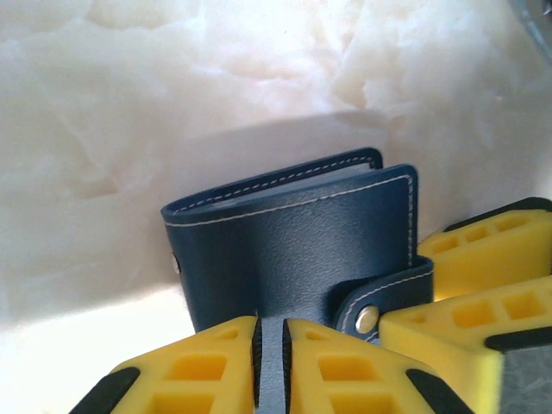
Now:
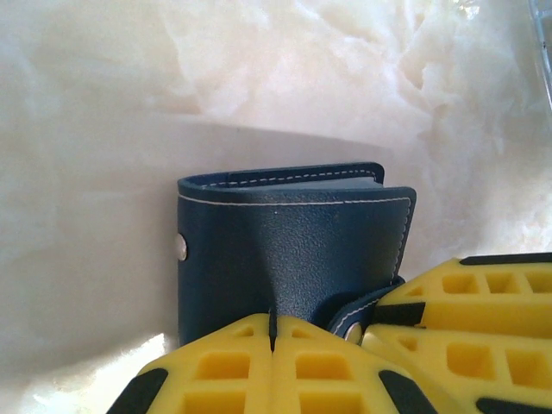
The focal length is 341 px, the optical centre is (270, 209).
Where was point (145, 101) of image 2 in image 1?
[64, 193]
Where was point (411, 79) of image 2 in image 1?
[350, 101]
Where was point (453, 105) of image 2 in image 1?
[412, 114]
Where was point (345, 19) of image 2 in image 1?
[254, 65]
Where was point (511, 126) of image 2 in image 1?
[500, 116]
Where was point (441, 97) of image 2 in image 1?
[393, 110]
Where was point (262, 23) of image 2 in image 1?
[163, 96]
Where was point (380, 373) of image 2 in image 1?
on the gripper
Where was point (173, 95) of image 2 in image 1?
[89, 182]
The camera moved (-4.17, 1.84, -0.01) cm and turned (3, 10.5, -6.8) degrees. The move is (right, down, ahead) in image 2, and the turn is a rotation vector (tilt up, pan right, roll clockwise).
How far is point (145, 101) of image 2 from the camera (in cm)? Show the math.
Same point in image 1: (64, 193)
Lens distortion: small
With the camera's turn undone = (64, 193) rotated by (-3, -10.5, 6.8) degrees = (-29, 178)
Shift in x = -29 - 145 = -174 px
Pixels from centre = -29 - 270 = -299 px
Depth = (focal length * move right - pixels from centre * move ahead) / shift = (341 * (-4.17) - (-299) * (-0.01)) / (-174) = (-1421.97 - 2.99) / (-174) = -1424.96 / (-174) = 8.2 cm
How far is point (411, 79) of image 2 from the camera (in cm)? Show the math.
Same point in image 1: (350, 101)
Lens distortion: small
With the camera's turn undone = (350, 101) rotated by (-3, -10.5, 6.8) degrees = (296, 129)
Shift in x = 296 - 411 = -115 px
Pixels from centre = 296 - 270 = 26 px
Depth = (focal length * move right - pixels from centre * move ahead) / shift = (341 * (-4.17) - 26 * (-0.01)) / (-115) = (-1421.97 - (-0.26)) / (-115) = -1421.71 / (-115) = 12.4 cm
